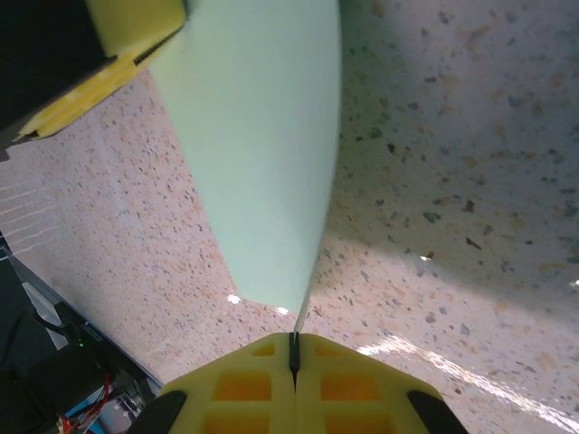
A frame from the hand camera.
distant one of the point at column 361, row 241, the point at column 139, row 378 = the point at column 139, row 378
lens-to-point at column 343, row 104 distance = 96 mm
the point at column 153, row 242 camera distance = 209 mm
